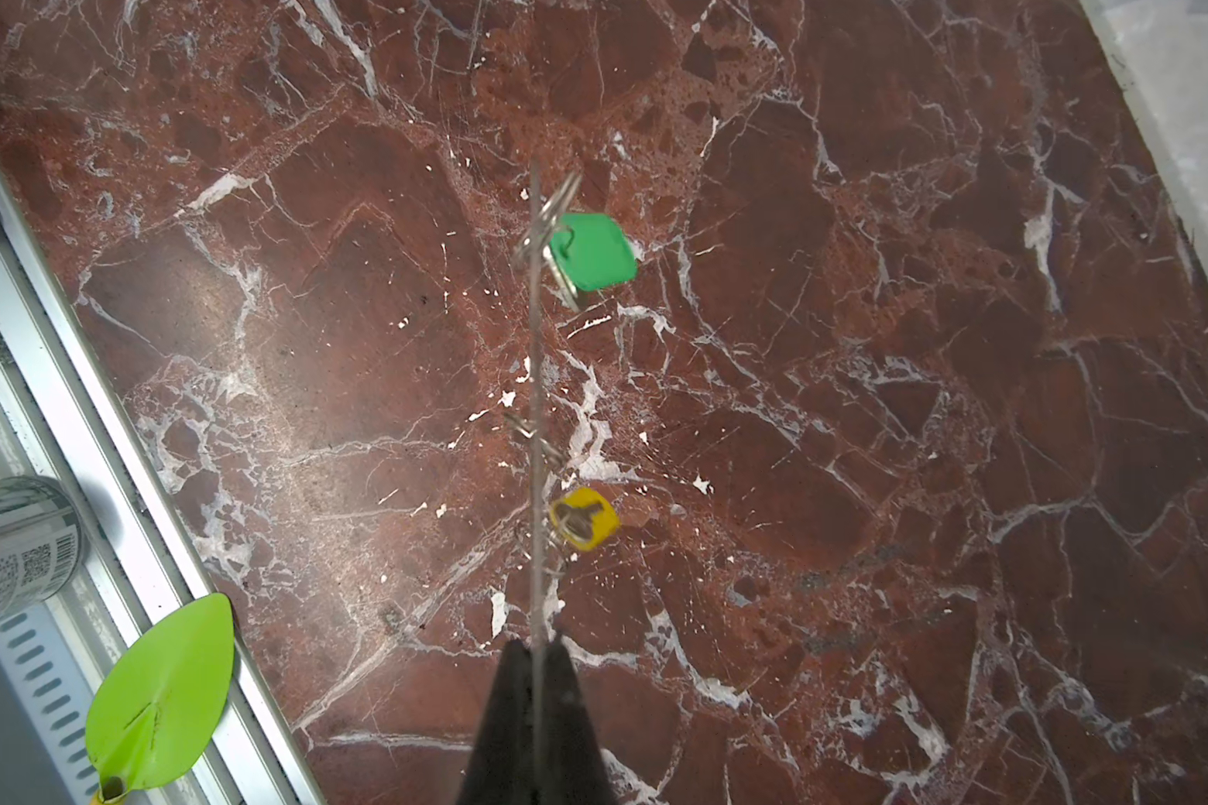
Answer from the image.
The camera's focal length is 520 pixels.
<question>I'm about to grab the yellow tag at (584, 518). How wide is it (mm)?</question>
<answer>42 mm</answer>
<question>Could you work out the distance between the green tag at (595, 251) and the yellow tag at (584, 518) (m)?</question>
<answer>0.17 m</answer>
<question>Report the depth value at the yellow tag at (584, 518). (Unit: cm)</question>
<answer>35 cm</answer>
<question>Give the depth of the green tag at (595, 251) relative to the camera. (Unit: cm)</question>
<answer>35 cm</answer>
